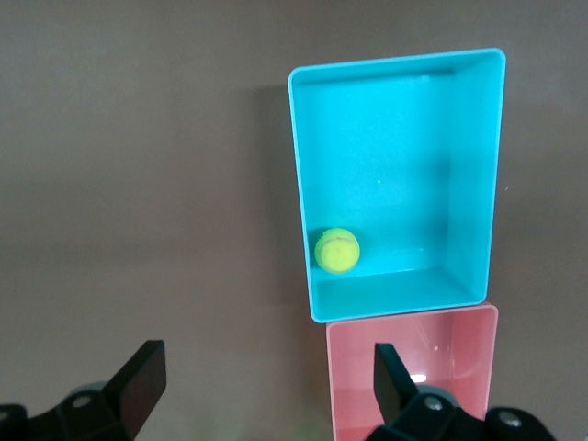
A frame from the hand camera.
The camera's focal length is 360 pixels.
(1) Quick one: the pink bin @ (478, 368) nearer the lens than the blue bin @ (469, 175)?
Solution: no
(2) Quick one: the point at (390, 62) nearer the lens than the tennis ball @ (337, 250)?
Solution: yes
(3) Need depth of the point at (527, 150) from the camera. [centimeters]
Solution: about 51.5 cm
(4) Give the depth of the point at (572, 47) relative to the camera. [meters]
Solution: about 0.471 m
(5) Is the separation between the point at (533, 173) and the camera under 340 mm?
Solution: no
